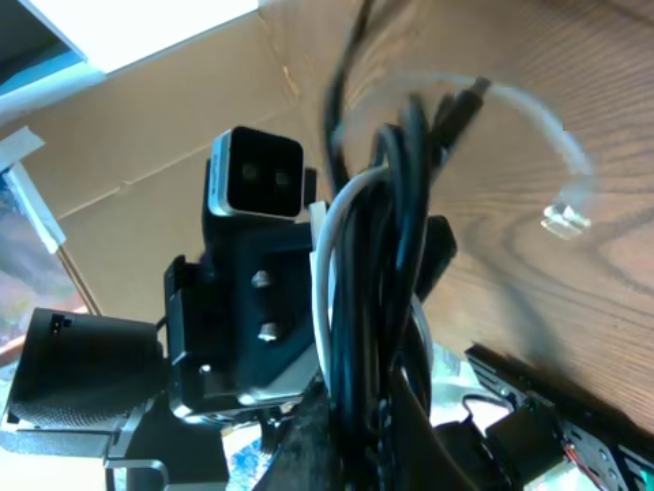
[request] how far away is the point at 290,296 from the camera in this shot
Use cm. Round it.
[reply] About 16cm
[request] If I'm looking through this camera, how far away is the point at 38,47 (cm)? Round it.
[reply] About 87cm
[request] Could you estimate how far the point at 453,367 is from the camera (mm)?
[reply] About 1036mm
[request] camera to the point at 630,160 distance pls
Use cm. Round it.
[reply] About 23cm
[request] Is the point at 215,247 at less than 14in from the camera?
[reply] Yes
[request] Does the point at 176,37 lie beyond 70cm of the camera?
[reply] Yes
